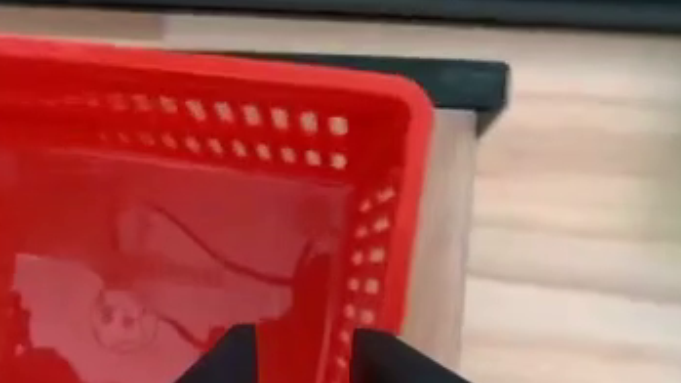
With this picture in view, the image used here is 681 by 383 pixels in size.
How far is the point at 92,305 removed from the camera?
7.46 inches

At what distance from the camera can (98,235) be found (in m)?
0.193

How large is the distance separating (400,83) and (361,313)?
0.189ft

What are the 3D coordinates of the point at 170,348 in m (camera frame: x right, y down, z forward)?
(-0.052, 0.049, 0.187)

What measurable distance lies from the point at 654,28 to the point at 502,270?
0.469 feet

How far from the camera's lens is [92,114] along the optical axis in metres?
0.175

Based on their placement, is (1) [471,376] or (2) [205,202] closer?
(2) [205,202]

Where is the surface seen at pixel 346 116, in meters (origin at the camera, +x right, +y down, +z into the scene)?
(0.001, -0.018, 0.155)

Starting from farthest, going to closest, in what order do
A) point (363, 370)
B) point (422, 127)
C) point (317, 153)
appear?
1. point (317, 153)
2. point (422, 127)
3. point (363, 370)

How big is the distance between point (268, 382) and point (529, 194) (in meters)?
0.205

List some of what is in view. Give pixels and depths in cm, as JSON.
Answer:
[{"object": "red basket", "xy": [80, 255], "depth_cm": 19.2}]

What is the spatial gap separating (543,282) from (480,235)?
0.039 meters

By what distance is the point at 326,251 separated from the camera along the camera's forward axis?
0.191 m

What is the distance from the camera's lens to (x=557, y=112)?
0.350 meters

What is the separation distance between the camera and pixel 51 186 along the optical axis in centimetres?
19.4

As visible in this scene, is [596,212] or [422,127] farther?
[596,212]

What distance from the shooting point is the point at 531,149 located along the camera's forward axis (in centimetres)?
34.7

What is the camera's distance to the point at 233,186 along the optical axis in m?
0.194
